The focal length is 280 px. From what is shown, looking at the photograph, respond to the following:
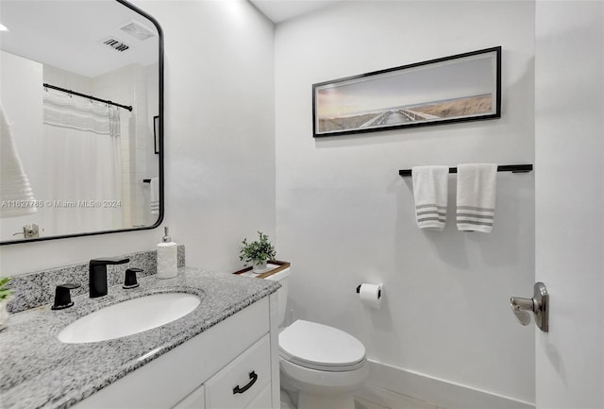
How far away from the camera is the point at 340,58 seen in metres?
1.84

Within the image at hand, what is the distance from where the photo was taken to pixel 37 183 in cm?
86

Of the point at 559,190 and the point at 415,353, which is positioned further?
the point at 415,353

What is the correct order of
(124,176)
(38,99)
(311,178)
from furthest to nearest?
(311,178) > (124,176) > (38,99)

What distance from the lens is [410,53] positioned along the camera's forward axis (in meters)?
1.64

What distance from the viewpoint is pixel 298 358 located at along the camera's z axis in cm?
133

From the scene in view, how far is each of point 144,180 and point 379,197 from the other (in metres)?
1.29

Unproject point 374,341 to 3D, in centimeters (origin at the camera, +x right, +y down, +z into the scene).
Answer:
(46, 88, 177)

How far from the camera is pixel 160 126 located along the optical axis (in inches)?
49.3

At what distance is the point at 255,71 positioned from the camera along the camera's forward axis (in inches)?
73.7

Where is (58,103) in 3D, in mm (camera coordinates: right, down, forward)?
(-815, -339, 924)

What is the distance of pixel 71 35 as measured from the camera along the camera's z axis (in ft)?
3.17

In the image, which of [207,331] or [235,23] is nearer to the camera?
[207,331]

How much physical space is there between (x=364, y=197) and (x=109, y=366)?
59.3 inches

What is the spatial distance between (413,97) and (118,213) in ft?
5.36

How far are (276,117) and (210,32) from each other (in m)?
0.69

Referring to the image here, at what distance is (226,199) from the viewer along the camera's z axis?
1633mm

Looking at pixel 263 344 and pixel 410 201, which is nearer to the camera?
pixel 263 344

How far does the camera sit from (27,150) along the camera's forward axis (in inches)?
33.4

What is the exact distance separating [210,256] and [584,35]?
154 cm

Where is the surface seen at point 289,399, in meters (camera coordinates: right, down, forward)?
(-0.08, 1.17, 1.66)

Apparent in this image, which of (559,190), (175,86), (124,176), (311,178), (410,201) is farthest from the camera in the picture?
(311,178)

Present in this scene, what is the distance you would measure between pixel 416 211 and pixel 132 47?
61.5 inches
